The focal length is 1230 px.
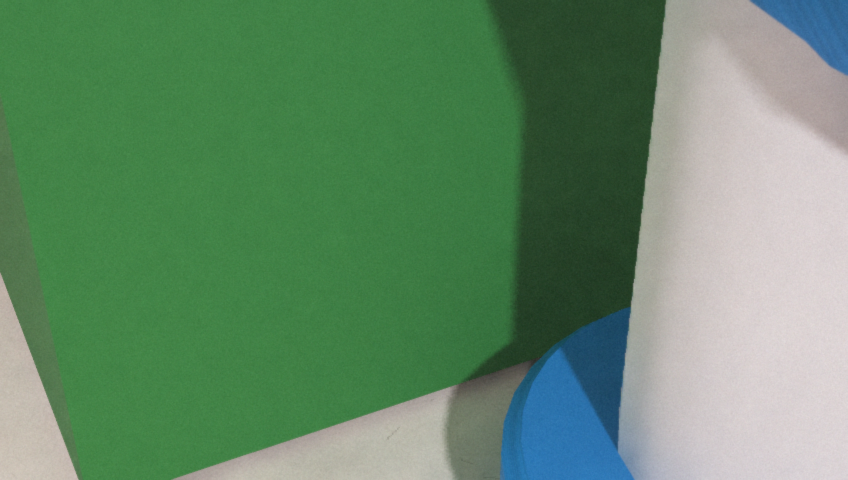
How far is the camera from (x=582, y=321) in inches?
13.02

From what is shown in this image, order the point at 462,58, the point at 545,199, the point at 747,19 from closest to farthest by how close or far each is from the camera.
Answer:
1. the point at 747,19
2. the point at 462,58
3. the point at 545,199

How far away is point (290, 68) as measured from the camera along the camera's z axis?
251 mm

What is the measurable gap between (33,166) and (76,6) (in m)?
0.033

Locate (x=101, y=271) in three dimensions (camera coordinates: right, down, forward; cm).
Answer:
(-6.7, 0.7, 25.5)

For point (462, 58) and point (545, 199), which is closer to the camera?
point (462, 58)

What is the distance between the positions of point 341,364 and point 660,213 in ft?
0.357

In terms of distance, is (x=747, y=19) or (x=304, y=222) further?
(x=304, y=222)

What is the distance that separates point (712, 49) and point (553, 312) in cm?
14.4

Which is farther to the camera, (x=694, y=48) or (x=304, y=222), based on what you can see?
(x=304, y=222)

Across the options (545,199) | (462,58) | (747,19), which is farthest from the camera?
(545,199)

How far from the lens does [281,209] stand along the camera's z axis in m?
0.267

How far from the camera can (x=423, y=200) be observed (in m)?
0.284

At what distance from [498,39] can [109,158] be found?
88mm

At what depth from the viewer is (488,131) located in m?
0.283

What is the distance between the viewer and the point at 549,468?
25.0 cm

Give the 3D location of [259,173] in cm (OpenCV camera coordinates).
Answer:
(-3.5, -1.4, 26.0)

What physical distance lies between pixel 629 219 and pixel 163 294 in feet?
0.404

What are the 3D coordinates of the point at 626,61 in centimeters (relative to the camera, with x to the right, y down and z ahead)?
(4.8, -4.2, 29.1)

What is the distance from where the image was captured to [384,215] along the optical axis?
28.1cm

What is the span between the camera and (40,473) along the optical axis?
29.8cm

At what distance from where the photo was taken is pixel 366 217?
0.279 metres

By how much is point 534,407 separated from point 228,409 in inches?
2.90
